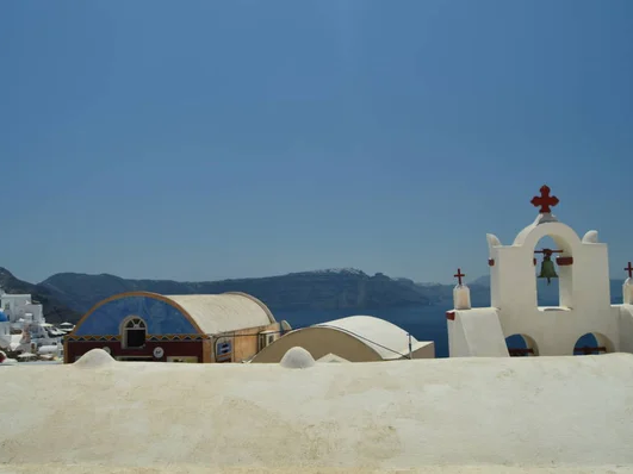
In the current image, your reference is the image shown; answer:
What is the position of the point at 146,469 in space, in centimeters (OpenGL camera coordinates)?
(-250, -342, -790)

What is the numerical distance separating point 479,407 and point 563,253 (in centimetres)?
738

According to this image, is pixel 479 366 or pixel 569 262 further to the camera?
pixel 569 262

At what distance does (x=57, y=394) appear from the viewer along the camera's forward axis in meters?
9.71

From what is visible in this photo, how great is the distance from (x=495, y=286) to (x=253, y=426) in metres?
8.37

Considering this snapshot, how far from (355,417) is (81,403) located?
4801mm

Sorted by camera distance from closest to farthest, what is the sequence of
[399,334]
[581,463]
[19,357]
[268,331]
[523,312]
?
[581,463], [523,312], [399,334], [268,331], [19,357]

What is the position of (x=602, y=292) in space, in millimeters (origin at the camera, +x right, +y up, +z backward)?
(7590, -1475, -14430)

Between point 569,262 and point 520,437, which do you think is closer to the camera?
point 520,437

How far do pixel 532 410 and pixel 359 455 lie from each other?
3.11 m

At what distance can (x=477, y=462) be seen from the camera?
26.2 ft

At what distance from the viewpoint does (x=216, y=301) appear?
28.0 m

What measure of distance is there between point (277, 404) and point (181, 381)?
200cm

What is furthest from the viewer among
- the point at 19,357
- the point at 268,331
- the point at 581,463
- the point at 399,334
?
the point at 19,357

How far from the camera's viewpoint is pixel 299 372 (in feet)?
33.7

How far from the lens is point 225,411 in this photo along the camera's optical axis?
29.6 feet

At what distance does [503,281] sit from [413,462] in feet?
24.0

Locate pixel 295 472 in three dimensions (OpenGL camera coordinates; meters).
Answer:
(-0.31, -3.37, -7.72)

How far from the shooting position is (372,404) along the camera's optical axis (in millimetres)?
9035

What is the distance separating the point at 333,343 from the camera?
1893 centimetres

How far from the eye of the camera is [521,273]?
46.4 feet

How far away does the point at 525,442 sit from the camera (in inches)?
327

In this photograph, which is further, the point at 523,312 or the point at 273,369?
the point at 523,312
